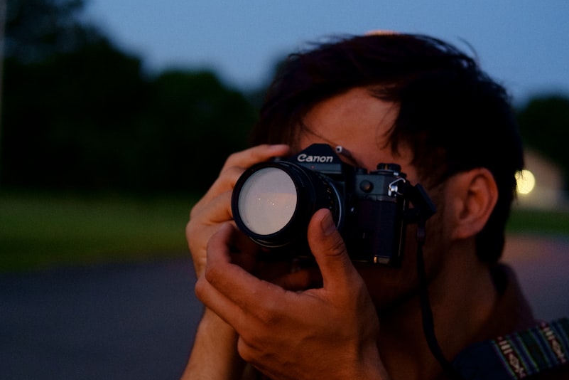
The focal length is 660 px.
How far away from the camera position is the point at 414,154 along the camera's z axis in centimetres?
177

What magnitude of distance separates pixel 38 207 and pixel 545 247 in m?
23.4

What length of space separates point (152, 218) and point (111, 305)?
2028 cm

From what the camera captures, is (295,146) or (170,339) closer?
(295,146)

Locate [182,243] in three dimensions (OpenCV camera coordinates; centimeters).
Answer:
(-276, 144, 1792)

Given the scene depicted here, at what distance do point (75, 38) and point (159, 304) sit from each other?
4391 centimetres

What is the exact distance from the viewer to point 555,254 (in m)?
18.6

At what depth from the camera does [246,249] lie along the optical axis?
1.60 m

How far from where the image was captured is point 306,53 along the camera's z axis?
6.62 ft

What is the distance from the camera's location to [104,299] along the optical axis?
892 cm

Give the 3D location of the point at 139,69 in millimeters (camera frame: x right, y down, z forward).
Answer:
(-12488, -10373, 57006)

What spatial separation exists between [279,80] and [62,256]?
39.5ft

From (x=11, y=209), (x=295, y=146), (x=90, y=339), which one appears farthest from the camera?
(x=11, y=209)

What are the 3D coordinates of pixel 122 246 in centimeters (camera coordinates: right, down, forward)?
(-389, 136, 1581)

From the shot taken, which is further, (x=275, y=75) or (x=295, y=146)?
(x=275, y=75)

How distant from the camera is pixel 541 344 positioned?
1.55 meters

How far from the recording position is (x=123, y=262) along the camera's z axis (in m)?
12.9

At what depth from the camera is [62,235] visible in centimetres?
1779

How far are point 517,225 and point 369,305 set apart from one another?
111 ft

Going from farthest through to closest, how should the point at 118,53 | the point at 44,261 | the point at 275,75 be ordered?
the point at 118,53, the point at 44,261, the point at 275,75

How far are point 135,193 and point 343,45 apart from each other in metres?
44.1

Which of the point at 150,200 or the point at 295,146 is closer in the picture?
the point at 295,146

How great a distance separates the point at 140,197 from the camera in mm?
44109
